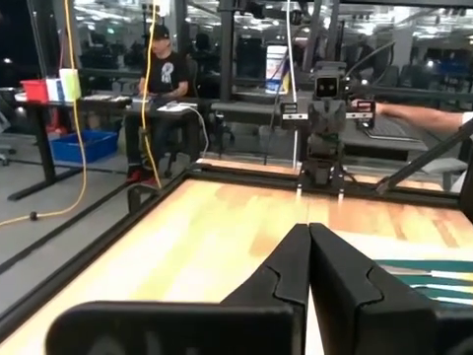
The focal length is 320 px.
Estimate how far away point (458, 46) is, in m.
3.21
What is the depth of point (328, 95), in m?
0.62
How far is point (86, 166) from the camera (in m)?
3.09
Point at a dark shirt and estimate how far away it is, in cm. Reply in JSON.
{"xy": [169, 68], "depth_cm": 251.3}
